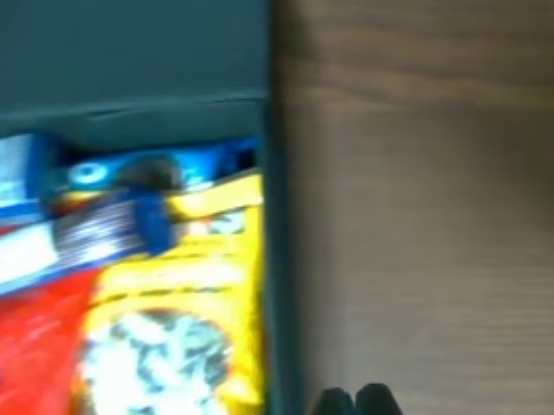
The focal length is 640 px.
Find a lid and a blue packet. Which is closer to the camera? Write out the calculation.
Lid: pixel (81, 8), depth ≈ 31.7 cm
Blue packet: pixel (120, 227), depth ≈ 27.1 cm
Comparison: 27.1 < 31.7
Closer to the camera: blue packet
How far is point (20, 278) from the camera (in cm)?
27.4
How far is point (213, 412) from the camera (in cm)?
28.0
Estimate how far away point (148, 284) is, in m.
0.28
